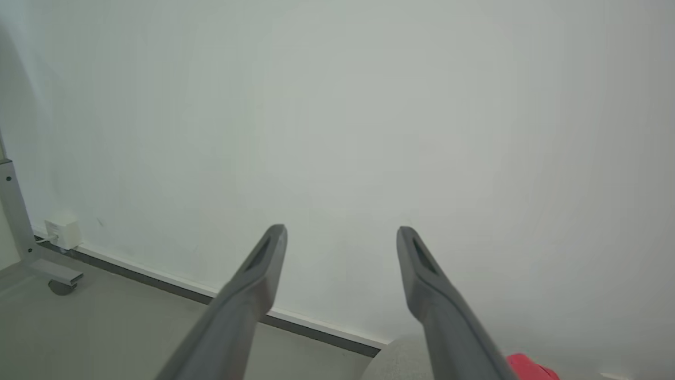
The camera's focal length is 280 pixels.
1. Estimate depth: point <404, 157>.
56 centimeters
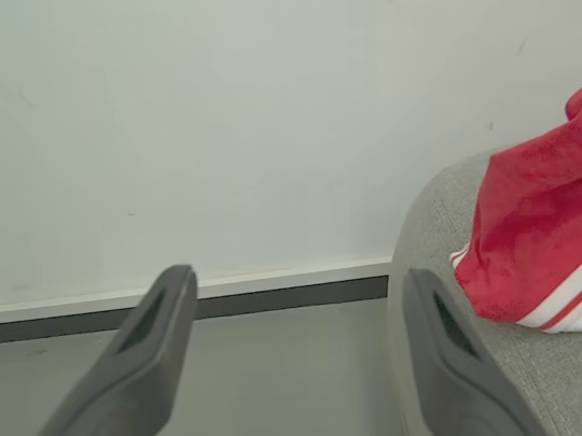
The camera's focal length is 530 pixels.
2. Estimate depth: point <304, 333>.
75 centimeters
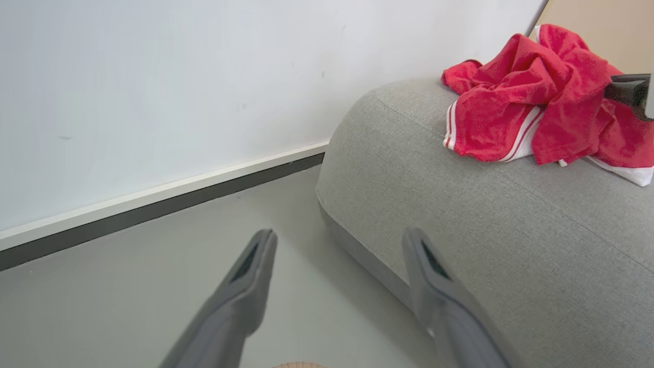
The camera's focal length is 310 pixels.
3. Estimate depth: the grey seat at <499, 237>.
37 centimeters
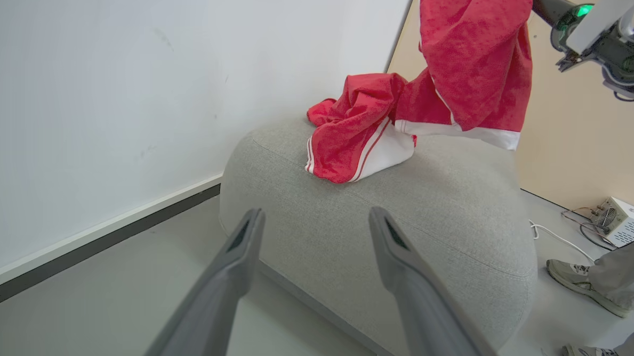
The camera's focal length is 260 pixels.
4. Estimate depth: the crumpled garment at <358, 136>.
39 centimeters
